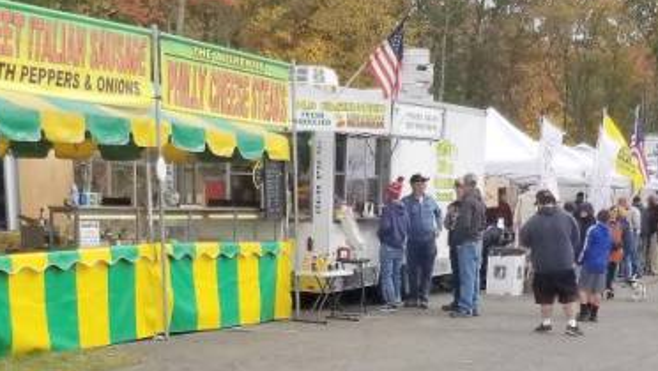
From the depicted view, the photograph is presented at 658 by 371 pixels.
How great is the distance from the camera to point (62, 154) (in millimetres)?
13480

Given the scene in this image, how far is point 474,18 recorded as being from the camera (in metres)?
48.7

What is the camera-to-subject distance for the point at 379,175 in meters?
15.5

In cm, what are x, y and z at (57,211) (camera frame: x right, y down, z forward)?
(-312, 29, 1267)

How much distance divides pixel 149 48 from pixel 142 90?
48cm

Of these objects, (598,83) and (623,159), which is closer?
(623,159)

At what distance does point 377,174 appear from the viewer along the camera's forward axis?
1548 centimetres

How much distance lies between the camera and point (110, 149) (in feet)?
45.1

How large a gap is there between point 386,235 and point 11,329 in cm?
591

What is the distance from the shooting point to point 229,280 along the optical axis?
490 inches

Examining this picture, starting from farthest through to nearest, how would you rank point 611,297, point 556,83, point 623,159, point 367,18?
point 556,83
point 367,18
point 623,159
point 611,297

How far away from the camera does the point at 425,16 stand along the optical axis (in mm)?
47586

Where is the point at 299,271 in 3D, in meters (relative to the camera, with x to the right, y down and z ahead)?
(-0.36, 1.07, 13.62)

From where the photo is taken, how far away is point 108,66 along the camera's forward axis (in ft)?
37.3

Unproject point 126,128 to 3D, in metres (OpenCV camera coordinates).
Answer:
(-1.98, -0.57, 10.73)

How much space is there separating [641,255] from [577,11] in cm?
2931

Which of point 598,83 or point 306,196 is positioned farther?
point 598,83

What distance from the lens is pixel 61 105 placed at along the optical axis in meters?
10.3

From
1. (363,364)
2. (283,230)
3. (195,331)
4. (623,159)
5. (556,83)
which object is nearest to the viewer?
(363,364)

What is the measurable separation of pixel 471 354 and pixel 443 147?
6.62 metres

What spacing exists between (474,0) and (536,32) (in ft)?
11.1

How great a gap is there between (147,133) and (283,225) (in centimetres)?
357

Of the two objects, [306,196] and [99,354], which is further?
[306,196]
